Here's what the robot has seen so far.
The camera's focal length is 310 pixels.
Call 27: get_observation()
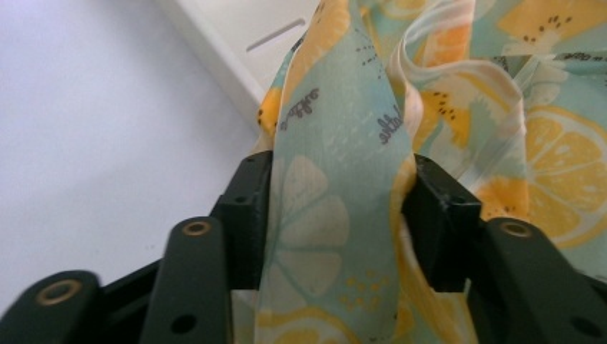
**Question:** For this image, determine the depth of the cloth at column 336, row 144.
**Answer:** About 3.1 inches

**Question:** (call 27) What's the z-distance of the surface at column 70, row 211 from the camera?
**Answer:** About 4.5 inches

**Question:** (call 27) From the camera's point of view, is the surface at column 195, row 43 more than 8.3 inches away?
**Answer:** No

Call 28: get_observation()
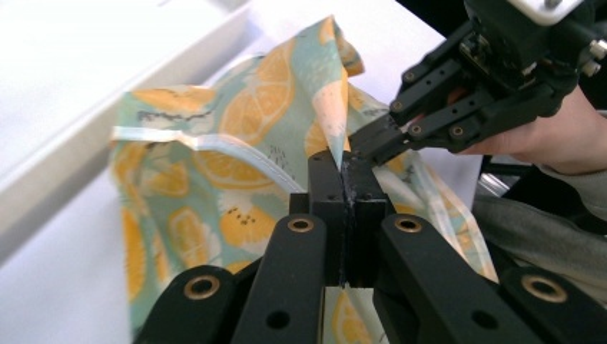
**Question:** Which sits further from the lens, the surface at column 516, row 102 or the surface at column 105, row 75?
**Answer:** The surface at column 105, row 75

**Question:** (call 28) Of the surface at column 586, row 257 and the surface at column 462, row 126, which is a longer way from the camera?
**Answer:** The surface at column 586, row 257

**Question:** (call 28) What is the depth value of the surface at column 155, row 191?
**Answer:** About 7.2 inches

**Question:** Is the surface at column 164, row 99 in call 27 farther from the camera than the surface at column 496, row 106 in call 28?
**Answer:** No

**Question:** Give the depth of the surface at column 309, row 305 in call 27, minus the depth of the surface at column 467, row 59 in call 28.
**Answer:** -4.3 inches

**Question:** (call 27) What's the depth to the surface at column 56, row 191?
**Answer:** About 4.5 inches

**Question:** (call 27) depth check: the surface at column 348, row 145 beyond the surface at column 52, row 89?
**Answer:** No

